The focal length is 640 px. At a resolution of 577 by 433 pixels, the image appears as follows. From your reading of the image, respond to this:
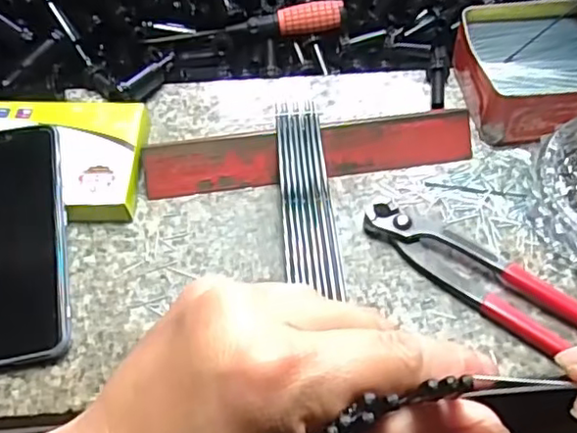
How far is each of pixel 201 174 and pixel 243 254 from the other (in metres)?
0.067

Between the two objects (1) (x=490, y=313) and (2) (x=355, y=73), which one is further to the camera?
(2) (x=355, y=73)

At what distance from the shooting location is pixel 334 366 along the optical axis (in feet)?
0.506

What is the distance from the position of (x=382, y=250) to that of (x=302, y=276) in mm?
59

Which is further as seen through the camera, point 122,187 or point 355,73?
point 355,73

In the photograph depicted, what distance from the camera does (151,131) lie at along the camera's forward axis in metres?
0.486

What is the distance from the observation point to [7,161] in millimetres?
425

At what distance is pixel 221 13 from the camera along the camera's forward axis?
52.4cm

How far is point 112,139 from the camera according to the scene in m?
0.453

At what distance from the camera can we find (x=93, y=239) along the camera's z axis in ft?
1.413

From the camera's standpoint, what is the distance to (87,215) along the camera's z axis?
44.0 cm

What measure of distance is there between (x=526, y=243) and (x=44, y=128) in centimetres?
33.1

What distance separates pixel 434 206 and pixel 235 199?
0.452 ft

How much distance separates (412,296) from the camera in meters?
0.401

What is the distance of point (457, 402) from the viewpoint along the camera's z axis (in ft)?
0.546

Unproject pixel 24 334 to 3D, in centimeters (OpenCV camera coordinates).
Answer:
(-15.4, 6.9, 37.9)

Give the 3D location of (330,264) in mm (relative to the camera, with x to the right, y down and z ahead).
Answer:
(27, 30, 404)

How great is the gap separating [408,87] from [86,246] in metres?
0.273

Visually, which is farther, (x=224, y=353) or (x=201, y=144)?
(x=201, y=144)

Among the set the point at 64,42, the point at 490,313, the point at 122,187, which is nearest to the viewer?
the point at 490,313

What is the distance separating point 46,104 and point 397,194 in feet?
0.863

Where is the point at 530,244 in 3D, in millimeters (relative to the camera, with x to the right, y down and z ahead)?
(160, 18, 420)

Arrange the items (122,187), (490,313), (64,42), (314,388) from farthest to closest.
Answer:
(64,42) → (122,187) → (490,313) → (314,388)
